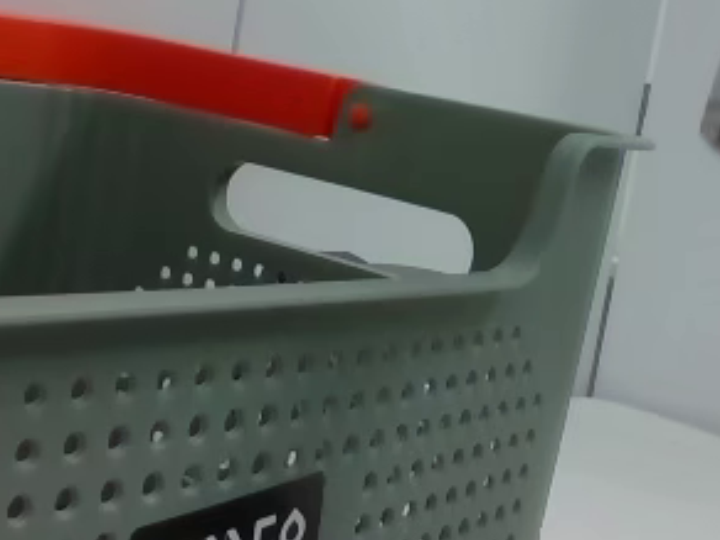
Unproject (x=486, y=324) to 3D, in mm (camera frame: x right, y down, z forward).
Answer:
(32, 14, 376)

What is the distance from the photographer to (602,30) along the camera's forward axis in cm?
89.8

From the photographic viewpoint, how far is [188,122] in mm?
550

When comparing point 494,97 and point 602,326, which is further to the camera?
point 602,326

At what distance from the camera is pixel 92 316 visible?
257mm

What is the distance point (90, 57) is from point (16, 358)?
0.324 m

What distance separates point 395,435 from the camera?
1.160 feet

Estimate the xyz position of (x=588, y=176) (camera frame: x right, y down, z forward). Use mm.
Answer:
(60, -25, 392)

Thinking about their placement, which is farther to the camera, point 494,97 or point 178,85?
point 494,97

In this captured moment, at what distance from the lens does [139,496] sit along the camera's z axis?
28.7 centimetres

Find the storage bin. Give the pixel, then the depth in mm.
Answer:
[85,521], 278 mm

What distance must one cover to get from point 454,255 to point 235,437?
55.3 centimetres

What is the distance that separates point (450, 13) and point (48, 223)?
0.288m

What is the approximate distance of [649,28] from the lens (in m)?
0.945

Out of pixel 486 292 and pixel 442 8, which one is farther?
pixel 442 8

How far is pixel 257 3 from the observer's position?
2.149ft

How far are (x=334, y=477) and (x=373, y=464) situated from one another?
0.60 inches

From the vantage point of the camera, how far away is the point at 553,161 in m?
0.383
